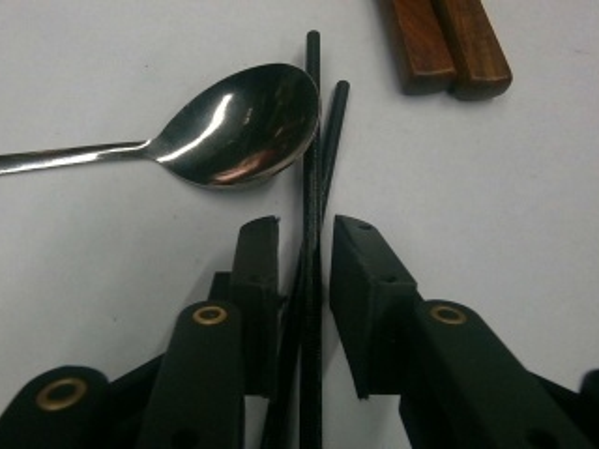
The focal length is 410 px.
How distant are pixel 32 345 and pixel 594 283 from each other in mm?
154

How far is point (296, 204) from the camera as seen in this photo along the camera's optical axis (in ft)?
0.396

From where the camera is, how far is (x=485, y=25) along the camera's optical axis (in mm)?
135

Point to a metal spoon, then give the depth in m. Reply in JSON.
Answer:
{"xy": [246, 120], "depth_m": 0.103}

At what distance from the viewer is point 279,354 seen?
0.343 ft

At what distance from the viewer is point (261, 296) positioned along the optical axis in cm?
7.1

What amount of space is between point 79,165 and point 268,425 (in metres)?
0.093

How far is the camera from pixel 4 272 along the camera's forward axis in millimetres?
108

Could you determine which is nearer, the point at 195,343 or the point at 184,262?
the point at 195,343

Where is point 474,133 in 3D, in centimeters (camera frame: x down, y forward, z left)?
(-2.9, 13.4, -5.5)

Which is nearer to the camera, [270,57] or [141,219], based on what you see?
[141,219]

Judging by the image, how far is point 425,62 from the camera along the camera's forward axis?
12.8 centimetres

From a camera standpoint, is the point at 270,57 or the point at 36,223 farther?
the point at 270,57

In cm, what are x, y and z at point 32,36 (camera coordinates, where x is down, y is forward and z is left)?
(-6.7, 13.6, 9.5)

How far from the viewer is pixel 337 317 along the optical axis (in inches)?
3.64

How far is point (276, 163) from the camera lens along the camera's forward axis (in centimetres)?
10.9

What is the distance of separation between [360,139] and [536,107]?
6.0cm
